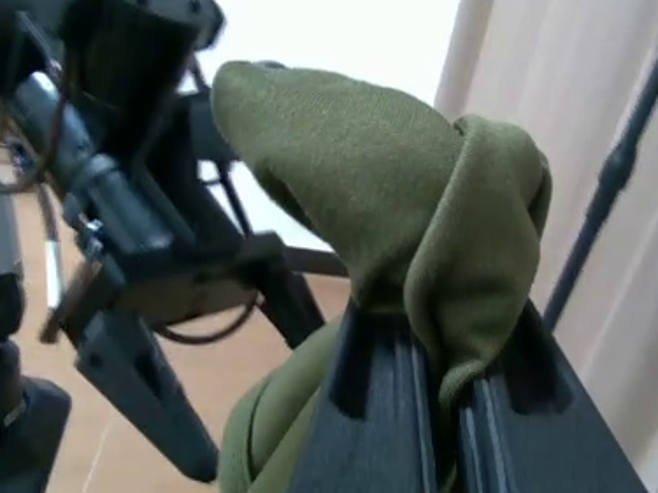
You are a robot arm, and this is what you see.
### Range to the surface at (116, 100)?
Close to 28.2 cm.

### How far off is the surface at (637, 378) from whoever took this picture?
65.6 cm.

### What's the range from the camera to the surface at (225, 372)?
The surface at (225, 372) sits about 146.5 cm away.

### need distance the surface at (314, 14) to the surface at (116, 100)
They're about 158.6 cm apart.

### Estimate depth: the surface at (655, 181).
71.4 cm.

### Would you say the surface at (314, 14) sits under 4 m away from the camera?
yes

